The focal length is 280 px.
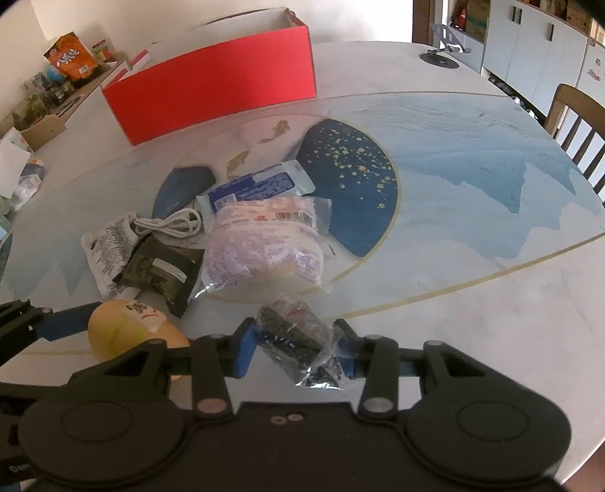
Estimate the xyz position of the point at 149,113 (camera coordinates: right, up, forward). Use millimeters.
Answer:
(-202, 199, 311)

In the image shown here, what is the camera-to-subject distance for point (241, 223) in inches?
6.90

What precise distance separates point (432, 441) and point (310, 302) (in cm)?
15.2

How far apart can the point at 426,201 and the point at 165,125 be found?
1.140 ft

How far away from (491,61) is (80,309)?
288.9 cm

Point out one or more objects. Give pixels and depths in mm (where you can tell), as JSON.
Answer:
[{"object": "blue-and-white flat wrapper", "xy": [257, 187], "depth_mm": 237}, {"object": "white label", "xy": [170, 270], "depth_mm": 189}, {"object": "coiled white cable", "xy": [170, 225]}]

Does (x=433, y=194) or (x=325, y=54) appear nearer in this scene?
(x=433, y=194)

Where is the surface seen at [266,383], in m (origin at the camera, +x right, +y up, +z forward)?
(-0.019, -0.080, 0.167)

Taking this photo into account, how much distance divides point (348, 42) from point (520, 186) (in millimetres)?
485

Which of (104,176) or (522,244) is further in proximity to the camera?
(104,176)

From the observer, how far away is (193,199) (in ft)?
0.866

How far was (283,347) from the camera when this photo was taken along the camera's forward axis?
119 millimetres

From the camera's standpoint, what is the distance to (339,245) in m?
0.214

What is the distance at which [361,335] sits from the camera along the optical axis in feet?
0.579

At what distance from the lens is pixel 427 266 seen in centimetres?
19.5

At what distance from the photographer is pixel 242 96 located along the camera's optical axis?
0.322m

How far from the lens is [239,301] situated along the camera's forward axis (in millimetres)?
200

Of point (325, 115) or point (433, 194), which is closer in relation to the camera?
point (433, 194)
